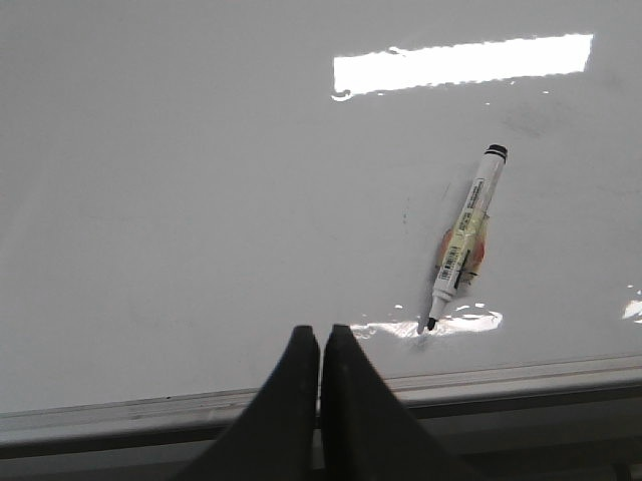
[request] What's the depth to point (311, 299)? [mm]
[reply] Approximately 339 mm
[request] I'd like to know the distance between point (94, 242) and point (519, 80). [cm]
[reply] Approximately 34.3 cm
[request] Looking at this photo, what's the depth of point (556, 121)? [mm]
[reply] Approximately 385 mm
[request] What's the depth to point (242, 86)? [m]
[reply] Approximately 0.390 m
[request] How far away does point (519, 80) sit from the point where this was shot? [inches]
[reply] Approximately 15.6 in
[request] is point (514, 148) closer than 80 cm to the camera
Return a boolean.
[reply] True
